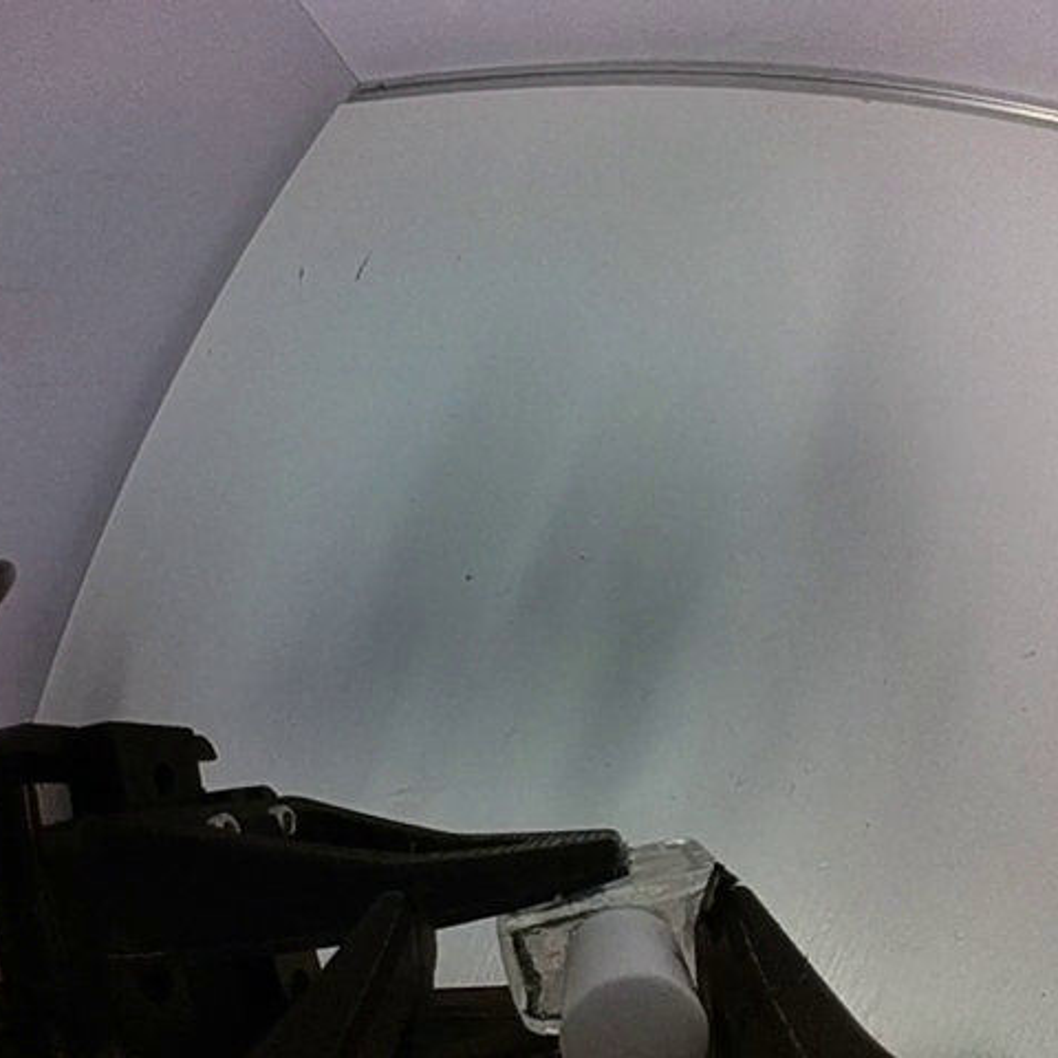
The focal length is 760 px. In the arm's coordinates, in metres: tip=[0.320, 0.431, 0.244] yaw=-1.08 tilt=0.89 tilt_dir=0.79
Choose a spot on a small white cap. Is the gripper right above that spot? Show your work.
Small white cap: pixel (631, 997)
Spot straight below the gripper: (766, 839)
Error right in the image: about 0.011 m, after correcting for the viewing angle (in raw pixels, the point is left of the landing spot)
Error up in the image: about -0.008 m
Image right, in the arm's axes = (cos(yaw), sin(yaw)) = (cos(-1.08), sin(-1.08)) = (0.471, -0.882)
Image up, in the arm's axes = (-sin(yaw), cos(yaw)) = (0.882, 0.471)
Move = error right * image right + error up * image up = 0.011 * (0.471, -0.882) + (-0.008) * (0.882, 0.471) = (-0.002, -0.013) m
New position = tip + move = (0.320, 0.431) + (-0.002, -0.013) = (0.318, 0.418) m
Distance to move = sqrt((-0.002)^2 + (-0.013)^2) = 0.013 m
Lined up (within 0.02 m)? 0.013 < 0.02, so yes
